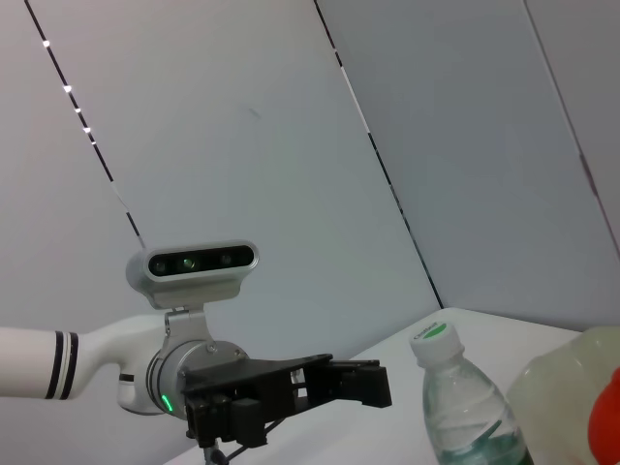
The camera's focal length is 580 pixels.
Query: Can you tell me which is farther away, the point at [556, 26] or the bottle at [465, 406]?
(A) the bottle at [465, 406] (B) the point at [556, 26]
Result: B
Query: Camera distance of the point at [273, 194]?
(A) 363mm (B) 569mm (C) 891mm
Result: C
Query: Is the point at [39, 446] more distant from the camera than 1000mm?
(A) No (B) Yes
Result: A
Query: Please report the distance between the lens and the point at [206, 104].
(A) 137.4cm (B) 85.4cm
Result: B
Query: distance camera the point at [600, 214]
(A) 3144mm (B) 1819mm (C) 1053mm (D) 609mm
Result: D
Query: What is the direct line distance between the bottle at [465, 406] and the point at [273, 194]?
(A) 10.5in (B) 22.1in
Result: B
